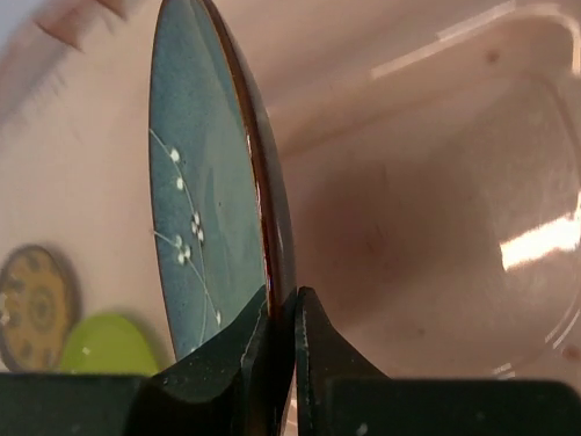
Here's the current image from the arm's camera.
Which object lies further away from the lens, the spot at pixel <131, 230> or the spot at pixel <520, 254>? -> The spot at pixel <131, 230>.
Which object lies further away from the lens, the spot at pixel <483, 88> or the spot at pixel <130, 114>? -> The spot at pixel <130, 114>.
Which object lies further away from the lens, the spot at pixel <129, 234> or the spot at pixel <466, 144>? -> The spot at pixel <129, 234>.
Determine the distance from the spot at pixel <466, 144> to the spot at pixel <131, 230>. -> Straight line: 0.317 m.
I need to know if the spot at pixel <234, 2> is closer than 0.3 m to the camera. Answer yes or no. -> no
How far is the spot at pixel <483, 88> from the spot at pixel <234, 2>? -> Roughly 0.230 m.
